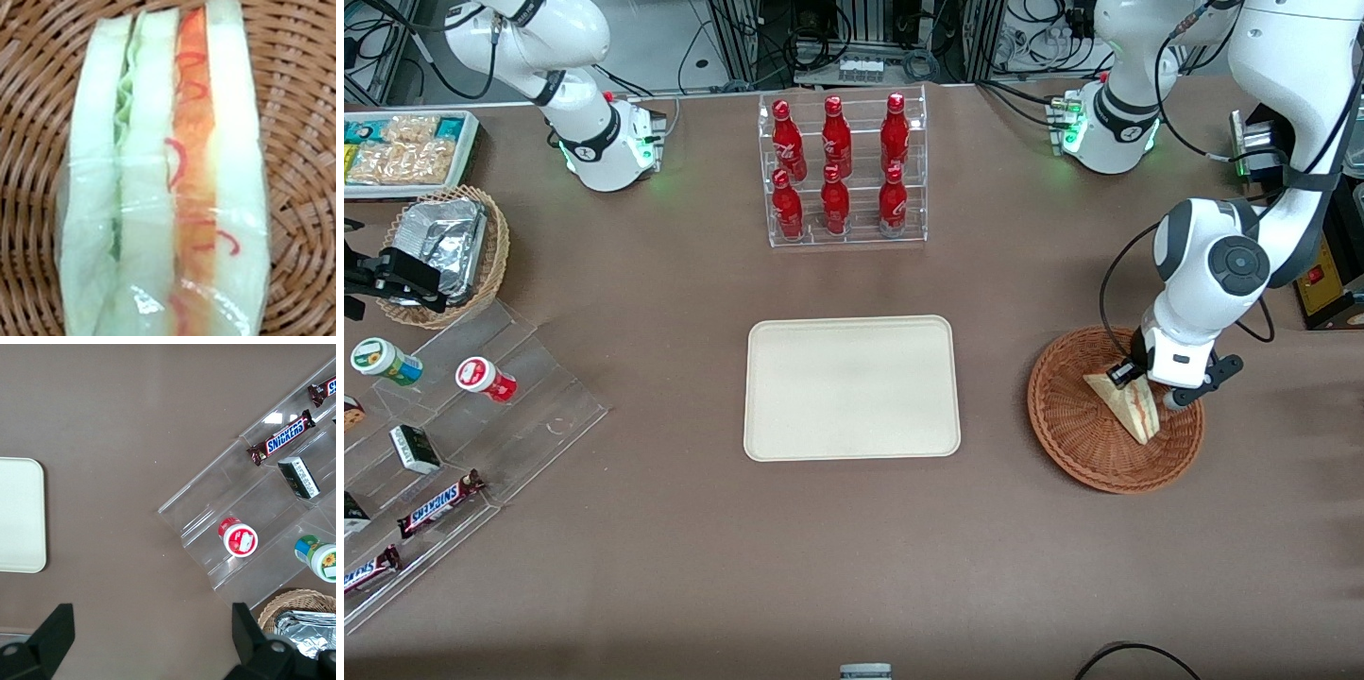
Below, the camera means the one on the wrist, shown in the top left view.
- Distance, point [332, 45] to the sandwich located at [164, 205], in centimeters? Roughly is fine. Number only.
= 11
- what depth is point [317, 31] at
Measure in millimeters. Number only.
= 217
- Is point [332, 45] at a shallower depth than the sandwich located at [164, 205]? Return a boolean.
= false
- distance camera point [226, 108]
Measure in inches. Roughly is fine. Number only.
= 6
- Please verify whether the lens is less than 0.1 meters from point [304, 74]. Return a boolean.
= false
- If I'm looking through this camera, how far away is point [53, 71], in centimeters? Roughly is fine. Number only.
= 22
